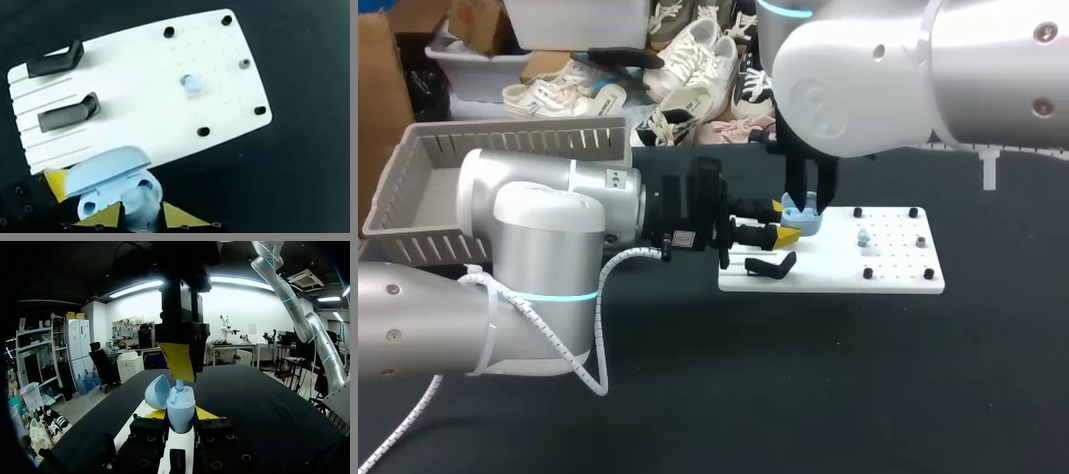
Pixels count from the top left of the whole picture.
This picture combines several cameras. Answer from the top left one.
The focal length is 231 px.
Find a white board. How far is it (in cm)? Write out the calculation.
Pixel: (149, 77)
Endpoints: (117, 31), (157, 165)
Apparent span = √((157 − 117)² + (165 − 31)²) = 140 px
Physical span ≈ 16.1 cm
Distance from the camera = focal length × physical span ÷ apparent span = 231 × 16.1 ÷ 140 = 26.6 cm
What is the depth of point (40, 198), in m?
0.119
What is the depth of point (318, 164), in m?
0.274
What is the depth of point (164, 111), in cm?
25.4
